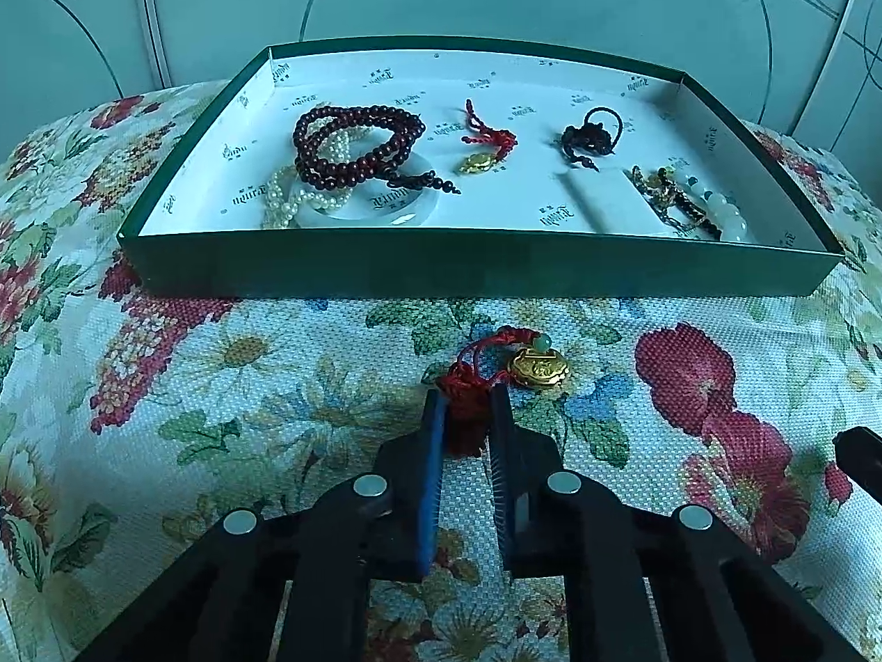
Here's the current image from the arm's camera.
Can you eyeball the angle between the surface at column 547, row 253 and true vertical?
Around 3°
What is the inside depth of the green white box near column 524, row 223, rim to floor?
Around 34 millimeters
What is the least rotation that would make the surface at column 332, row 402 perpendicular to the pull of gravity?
Around 0°
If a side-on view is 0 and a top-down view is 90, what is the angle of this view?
Around 55°
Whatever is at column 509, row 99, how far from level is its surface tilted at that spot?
Around 2°
